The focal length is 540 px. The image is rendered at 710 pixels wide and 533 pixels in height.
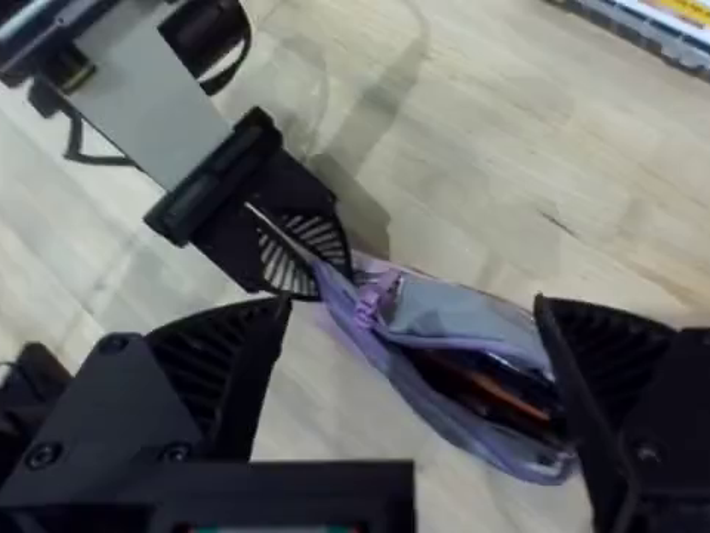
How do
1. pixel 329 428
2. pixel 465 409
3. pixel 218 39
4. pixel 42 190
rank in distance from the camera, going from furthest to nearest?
1. pixel 42 190
2. pixel 329 428
3. pixel 465 409
4. pixel 218 39

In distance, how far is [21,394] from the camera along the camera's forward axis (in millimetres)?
569

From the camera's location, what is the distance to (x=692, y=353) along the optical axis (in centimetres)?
12.4

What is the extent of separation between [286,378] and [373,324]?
156 mm

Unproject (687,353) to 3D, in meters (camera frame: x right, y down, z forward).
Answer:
(0.081, 0.021, 0.124)

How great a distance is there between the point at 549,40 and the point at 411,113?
0.120 m

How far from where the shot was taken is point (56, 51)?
25.1 cm

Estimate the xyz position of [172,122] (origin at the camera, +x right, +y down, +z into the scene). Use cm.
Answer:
(-10.1, -8.1, 31.3)

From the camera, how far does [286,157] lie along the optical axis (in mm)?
363

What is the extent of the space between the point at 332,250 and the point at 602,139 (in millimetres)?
212

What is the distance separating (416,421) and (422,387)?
0.070 metres

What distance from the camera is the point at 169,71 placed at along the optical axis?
294mm

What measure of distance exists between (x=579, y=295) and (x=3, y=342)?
0.576m

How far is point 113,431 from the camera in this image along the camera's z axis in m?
0.120

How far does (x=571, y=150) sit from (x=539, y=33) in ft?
0.322

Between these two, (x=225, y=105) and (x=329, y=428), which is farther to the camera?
(x=225, y=105)

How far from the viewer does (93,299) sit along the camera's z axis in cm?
55.9

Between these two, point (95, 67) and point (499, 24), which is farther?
point (499, 24)

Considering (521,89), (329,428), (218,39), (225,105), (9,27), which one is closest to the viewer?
(9,27)

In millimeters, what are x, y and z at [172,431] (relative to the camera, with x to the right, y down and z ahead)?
(-38, 35, 119)

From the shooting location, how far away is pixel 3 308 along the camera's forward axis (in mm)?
609

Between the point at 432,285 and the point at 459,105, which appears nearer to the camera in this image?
the point at 432,285

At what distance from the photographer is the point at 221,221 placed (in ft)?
1.158
